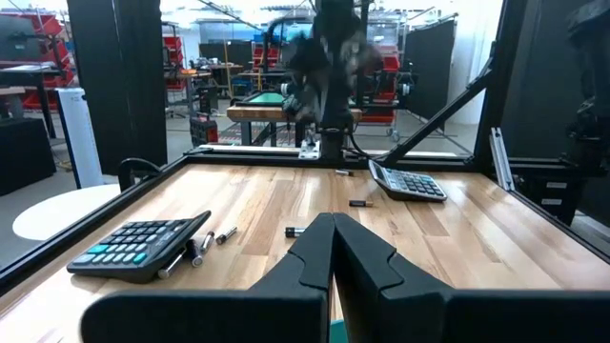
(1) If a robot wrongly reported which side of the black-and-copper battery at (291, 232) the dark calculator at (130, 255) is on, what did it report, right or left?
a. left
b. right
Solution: b. right
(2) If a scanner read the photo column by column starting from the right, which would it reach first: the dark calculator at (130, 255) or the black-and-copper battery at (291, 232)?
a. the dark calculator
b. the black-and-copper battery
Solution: b. the black-and-copper battery
